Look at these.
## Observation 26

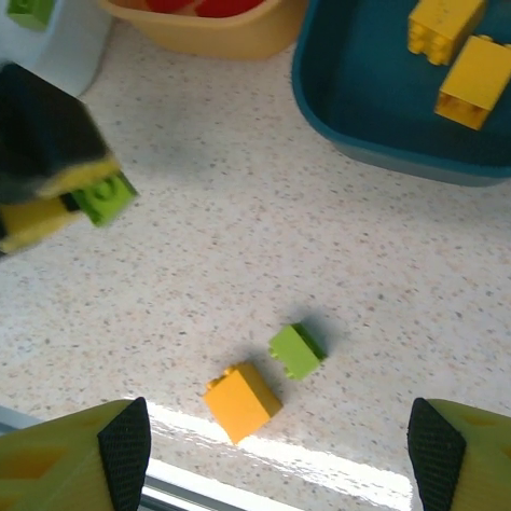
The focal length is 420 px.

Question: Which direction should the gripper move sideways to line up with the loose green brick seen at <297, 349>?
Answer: right

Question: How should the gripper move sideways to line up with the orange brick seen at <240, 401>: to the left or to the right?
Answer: left

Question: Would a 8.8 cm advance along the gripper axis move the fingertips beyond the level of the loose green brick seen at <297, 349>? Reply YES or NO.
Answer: NO

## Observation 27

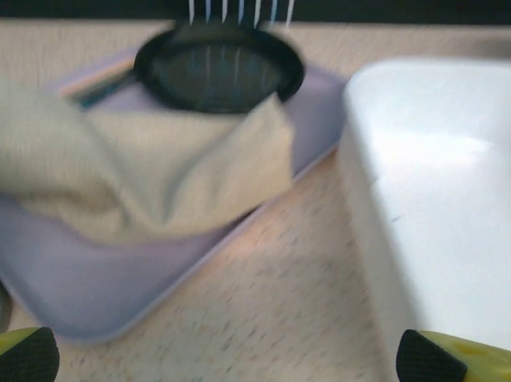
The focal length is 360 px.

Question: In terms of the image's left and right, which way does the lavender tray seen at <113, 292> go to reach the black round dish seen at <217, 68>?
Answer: right

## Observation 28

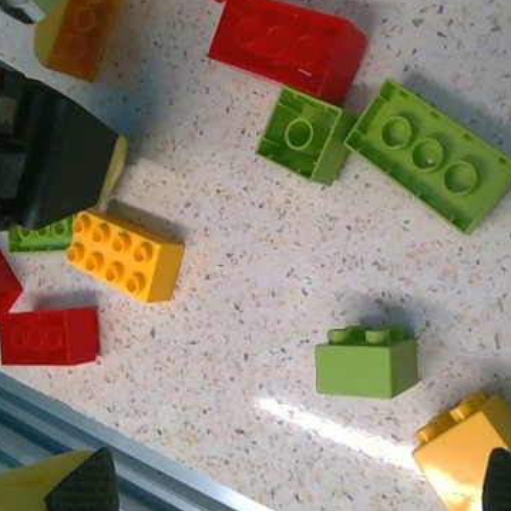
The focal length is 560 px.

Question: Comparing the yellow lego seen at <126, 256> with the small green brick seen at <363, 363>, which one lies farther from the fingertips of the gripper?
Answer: the yellow lego

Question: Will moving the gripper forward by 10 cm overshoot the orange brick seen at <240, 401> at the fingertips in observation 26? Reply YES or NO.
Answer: NO

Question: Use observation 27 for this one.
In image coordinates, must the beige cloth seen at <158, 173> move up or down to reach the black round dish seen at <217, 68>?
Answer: up

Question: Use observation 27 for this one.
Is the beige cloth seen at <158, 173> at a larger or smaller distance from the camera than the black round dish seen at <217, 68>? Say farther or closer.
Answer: closer

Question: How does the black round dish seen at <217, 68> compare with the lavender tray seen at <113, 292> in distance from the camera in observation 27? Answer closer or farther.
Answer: farther

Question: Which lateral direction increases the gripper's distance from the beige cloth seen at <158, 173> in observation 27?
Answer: right

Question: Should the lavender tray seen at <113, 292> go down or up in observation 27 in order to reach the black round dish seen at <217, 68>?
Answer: up

